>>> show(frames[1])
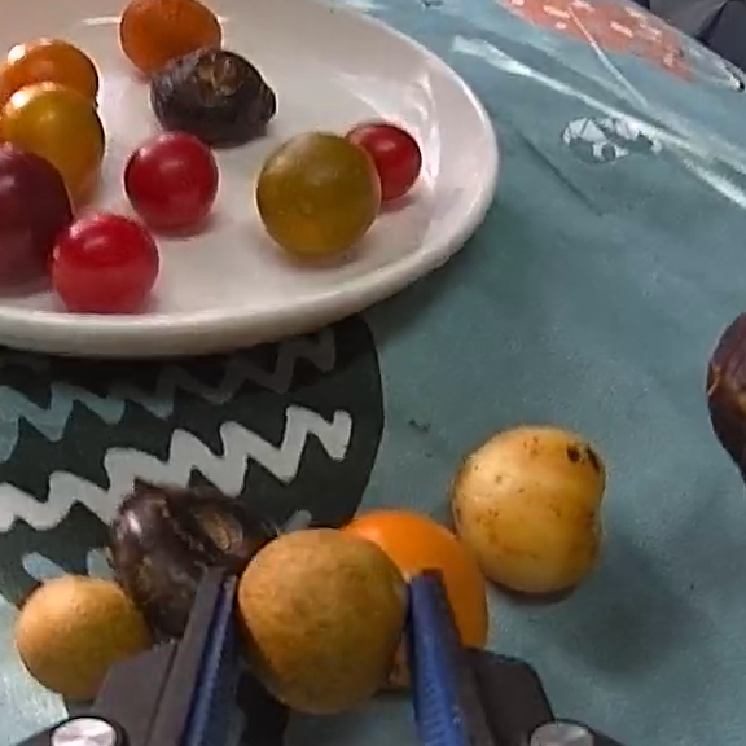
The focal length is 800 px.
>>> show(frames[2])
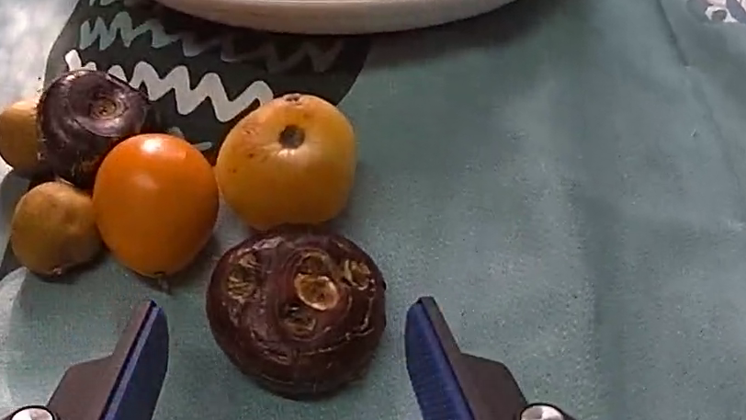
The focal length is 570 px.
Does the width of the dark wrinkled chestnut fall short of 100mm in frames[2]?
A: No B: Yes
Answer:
B
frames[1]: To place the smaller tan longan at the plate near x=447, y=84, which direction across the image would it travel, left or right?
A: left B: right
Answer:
B
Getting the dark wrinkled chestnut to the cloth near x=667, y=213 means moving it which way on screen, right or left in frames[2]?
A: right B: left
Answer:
A
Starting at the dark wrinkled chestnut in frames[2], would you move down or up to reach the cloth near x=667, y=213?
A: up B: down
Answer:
A
